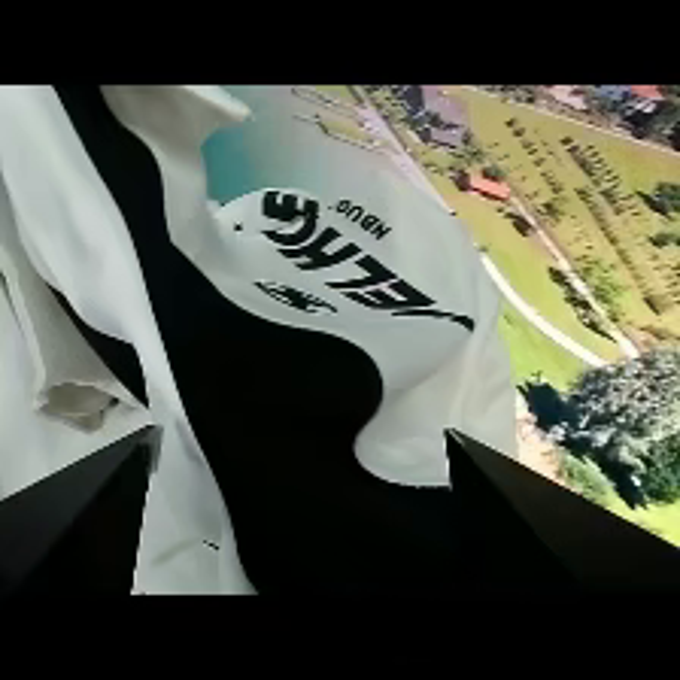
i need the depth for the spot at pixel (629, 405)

385 mm

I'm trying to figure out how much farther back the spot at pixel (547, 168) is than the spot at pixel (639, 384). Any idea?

83 mm

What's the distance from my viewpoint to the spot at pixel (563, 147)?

475 mm

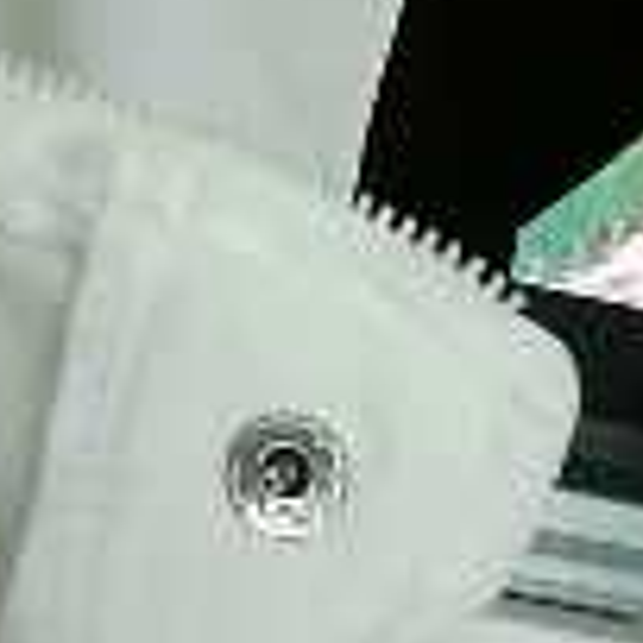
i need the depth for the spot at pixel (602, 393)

456 mm

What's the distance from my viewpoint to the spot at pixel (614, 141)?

432 mm

